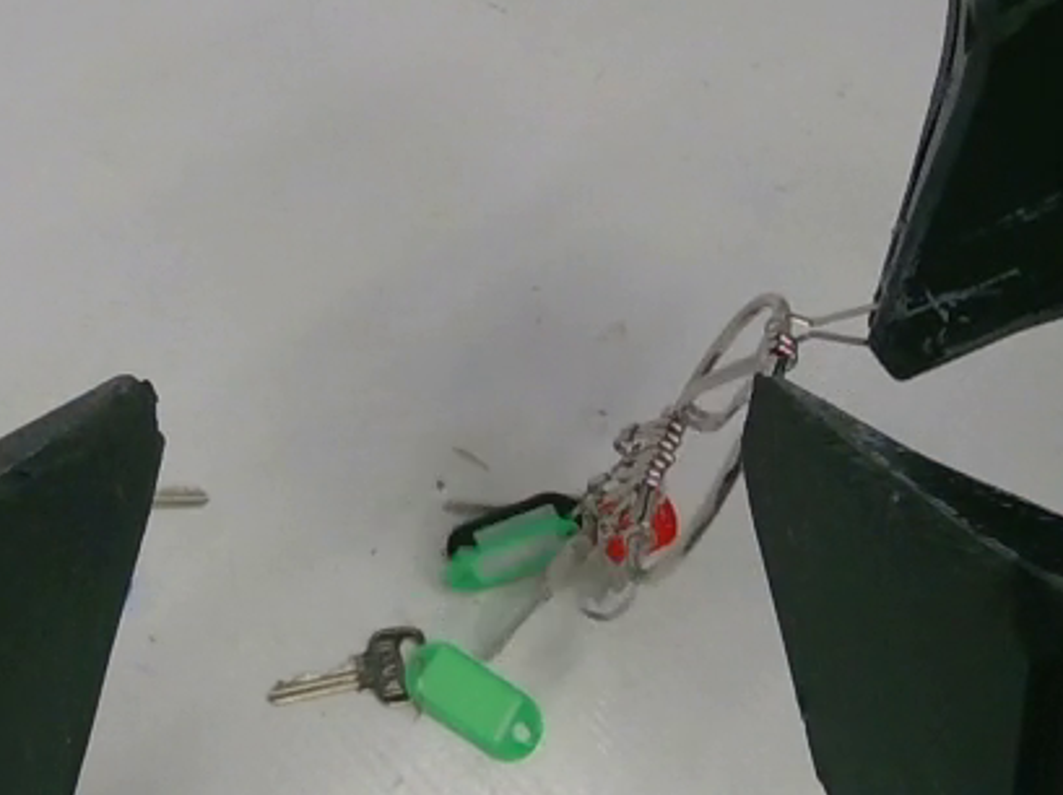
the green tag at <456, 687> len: 5 centimeters
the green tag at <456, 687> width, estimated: 2 centimeters
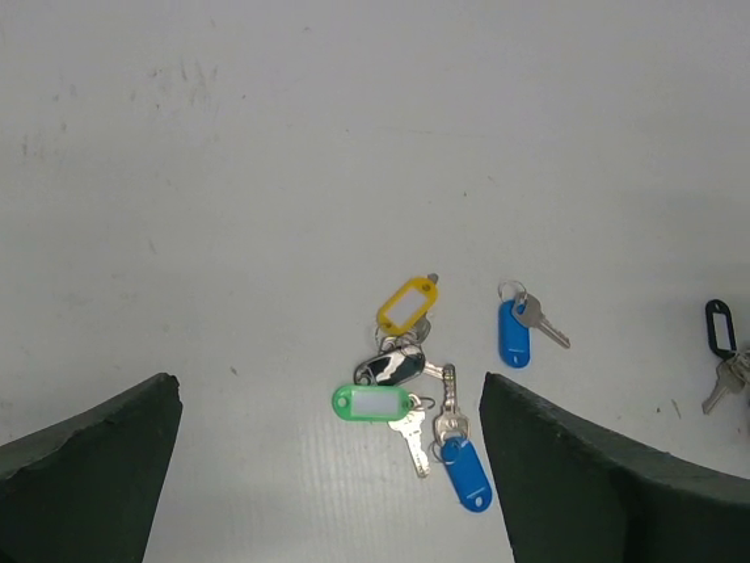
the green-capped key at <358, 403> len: 5 centimeters
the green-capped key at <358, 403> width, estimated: 2 centimeters
